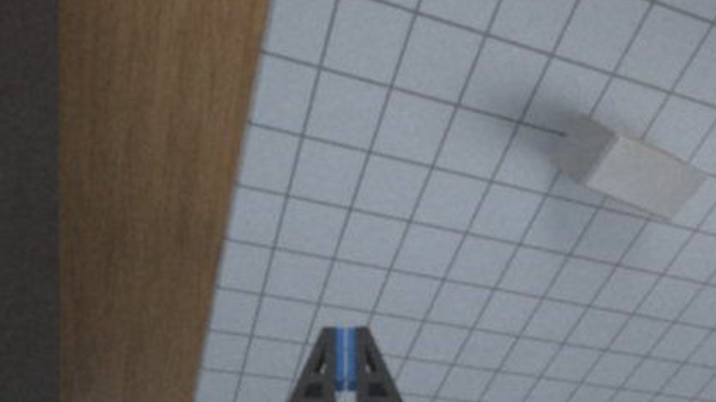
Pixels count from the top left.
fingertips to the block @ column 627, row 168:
4.7 inches.
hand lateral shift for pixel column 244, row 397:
Left: 2.3 inches.
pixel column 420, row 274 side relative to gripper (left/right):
Right.
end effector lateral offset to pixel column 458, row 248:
Right: 2.1 inches.
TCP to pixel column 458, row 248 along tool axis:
2.6 inches.
